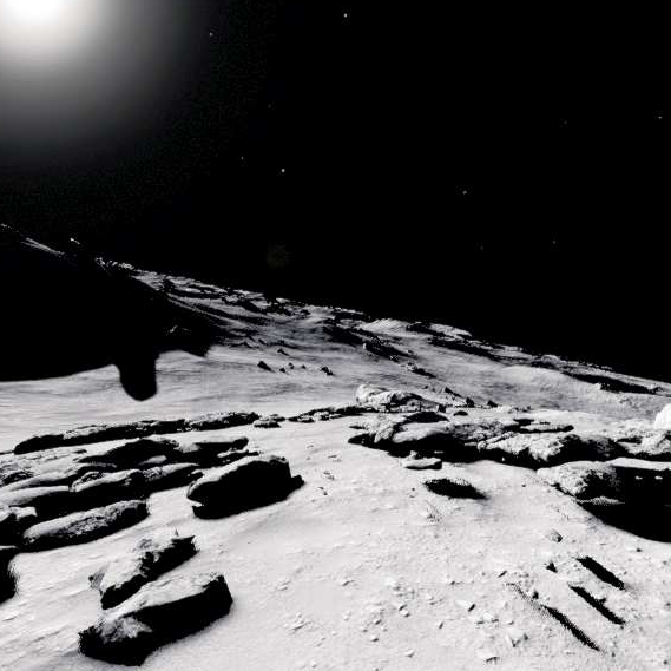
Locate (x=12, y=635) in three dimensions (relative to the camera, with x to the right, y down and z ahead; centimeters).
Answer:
(-189, 176, 228)

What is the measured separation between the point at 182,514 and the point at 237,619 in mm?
2483

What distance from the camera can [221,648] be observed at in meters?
1.89

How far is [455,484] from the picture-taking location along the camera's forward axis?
460cm

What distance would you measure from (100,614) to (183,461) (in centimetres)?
581

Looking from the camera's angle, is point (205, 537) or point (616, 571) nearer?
point (616, 571)

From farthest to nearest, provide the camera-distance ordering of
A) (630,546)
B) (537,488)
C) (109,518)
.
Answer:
(537,488), (109,518), (630,546)

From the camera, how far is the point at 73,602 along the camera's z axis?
2.55 metres

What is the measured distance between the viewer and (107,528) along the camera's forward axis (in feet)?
13.0

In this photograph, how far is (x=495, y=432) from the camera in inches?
270

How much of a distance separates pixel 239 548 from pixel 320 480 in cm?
202

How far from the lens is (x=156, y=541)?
3.08 m

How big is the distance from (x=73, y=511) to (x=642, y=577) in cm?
592

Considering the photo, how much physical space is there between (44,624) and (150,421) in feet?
48.5

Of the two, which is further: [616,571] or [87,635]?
[616,571]

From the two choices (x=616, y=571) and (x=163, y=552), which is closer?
(x=616, y=571)

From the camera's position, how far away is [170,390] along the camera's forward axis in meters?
44.8

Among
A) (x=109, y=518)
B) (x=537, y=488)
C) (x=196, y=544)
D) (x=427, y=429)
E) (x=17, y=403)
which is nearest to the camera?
(x=196, y=544)

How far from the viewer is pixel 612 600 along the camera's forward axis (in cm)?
211

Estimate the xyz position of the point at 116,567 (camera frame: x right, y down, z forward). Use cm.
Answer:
(-155, 165, 273)

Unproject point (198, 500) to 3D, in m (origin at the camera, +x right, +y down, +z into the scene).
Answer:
(-1.51, 1.85, 4.26)

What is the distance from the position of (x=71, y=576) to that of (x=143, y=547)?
54cm

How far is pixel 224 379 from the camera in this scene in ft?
174
